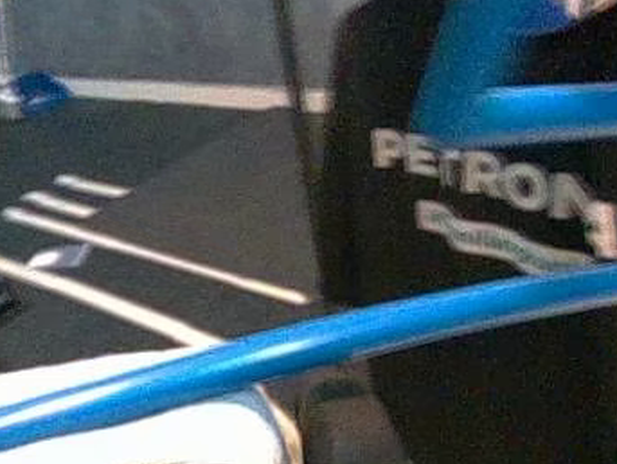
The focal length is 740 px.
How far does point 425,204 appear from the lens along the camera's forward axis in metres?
0.621

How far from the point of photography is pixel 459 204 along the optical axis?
59.4 centimetres

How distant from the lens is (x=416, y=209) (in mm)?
629

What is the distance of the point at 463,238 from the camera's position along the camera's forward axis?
0.602m

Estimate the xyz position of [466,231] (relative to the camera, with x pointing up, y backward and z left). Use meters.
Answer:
(-0.001, -0.598, -0.124)

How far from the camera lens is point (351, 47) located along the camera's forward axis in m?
0.618

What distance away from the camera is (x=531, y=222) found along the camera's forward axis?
1.808ft

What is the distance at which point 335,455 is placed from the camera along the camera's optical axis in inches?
2.82

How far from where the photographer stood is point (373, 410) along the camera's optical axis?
0.084 m

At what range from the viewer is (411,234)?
25.30 inches
